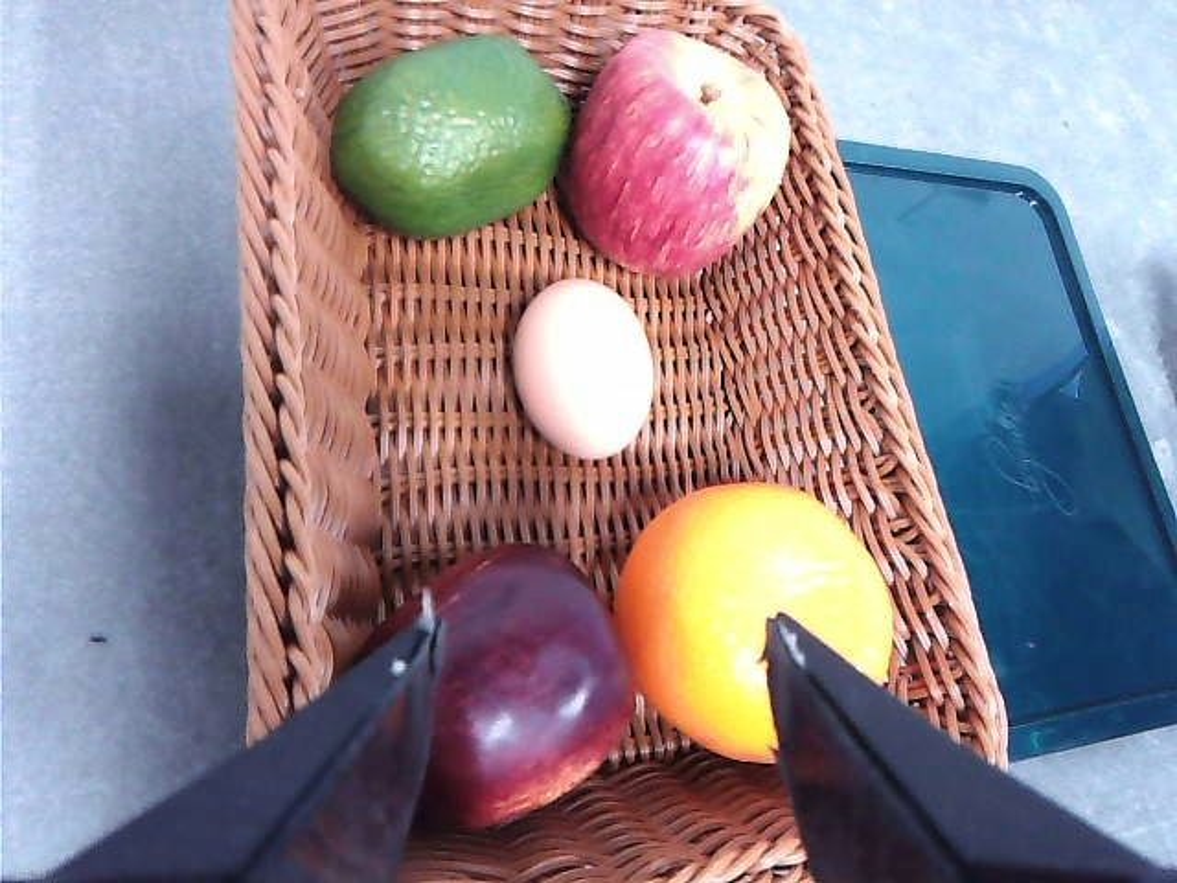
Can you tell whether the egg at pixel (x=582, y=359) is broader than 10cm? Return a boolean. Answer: false
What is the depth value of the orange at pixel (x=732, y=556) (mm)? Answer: ~223mm
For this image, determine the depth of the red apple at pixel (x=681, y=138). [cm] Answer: ~25.7cm
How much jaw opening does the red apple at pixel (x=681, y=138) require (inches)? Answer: ~2.7in
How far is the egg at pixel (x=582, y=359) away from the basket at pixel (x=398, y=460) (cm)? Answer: ~6.5cm
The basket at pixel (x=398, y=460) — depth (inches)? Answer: ~10.1in
